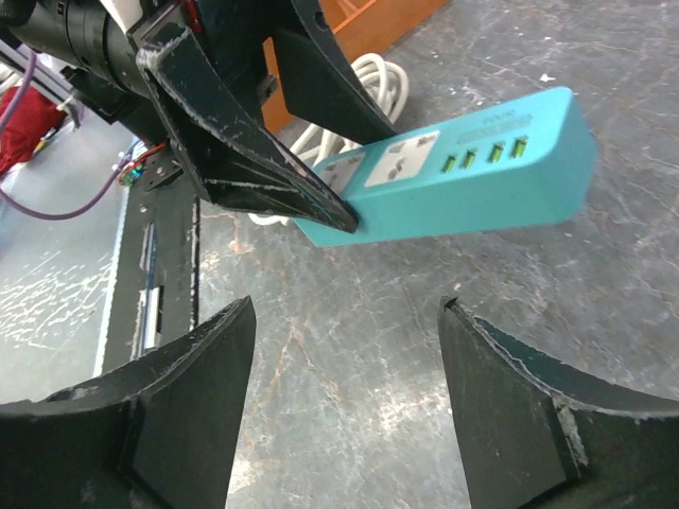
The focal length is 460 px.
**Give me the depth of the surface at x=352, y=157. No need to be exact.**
26 cm

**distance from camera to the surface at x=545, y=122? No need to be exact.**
18 cm

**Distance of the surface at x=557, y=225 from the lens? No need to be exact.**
28 cm

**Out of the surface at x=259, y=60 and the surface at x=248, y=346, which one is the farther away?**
the surface at x=259, y=60

